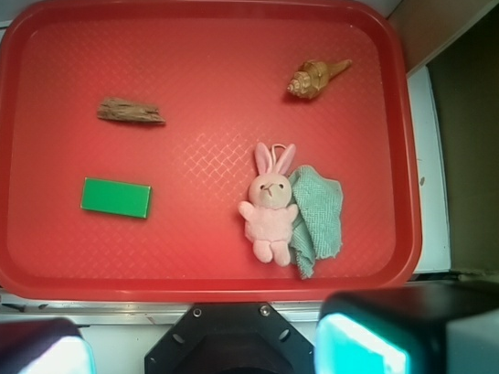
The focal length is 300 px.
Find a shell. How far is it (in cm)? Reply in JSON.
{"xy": [317, 80], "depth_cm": 27.5}
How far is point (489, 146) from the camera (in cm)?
25.1
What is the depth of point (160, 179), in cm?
28.6
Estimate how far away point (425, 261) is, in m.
0.297
